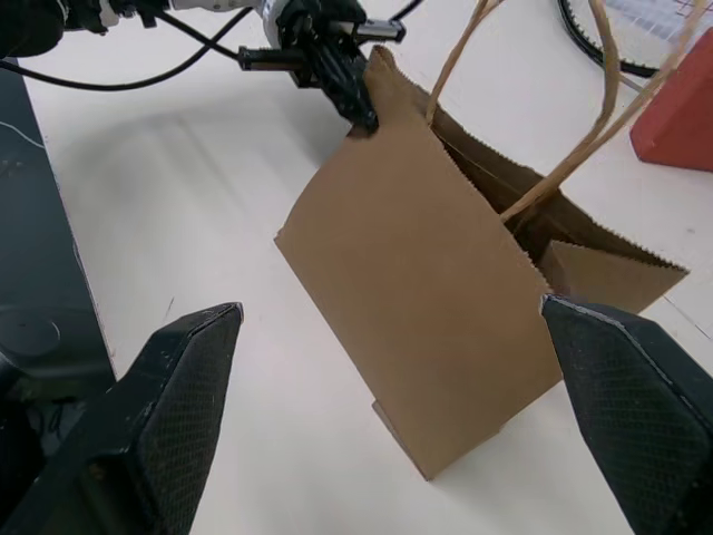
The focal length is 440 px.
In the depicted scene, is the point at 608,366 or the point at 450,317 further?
the point at 450,317

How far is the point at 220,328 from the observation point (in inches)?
3.49

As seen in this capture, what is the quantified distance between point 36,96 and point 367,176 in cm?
33.3

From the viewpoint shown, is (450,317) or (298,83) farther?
(298,83)

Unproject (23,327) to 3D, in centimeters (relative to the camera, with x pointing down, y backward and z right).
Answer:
(5.8, -41.9, -31.5)

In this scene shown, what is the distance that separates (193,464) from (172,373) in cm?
1.8

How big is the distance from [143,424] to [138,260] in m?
0.293

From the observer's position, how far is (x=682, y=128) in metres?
0.428

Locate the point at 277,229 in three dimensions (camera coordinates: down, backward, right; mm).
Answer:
(-30, -348, -58)

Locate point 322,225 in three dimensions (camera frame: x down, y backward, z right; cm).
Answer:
(-2.7, -29.4, -1.9)

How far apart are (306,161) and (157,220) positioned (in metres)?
0.133

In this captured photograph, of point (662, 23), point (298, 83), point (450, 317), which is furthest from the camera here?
point (662, 23)

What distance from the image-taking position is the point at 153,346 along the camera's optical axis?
0.074 m

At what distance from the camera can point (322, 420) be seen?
10.66 inches

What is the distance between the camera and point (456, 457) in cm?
24.1

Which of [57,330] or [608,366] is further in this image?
[57,330]

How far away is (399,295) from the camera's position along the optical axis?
0.827ft

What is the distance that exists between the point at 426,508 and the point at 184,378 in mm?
225

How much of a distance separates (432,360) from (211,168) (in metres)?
0.249

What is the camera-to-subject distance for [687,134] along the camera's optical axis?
430 millimetres

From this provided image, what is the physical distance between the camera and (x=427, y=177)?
226 mm

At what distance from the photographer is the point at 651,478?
2.60 inches

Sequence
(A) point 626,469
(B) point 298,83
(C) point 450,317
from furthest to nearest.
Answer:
1. (B) point 298,83
2. (C) point 450,317
3. (A) point 626,469
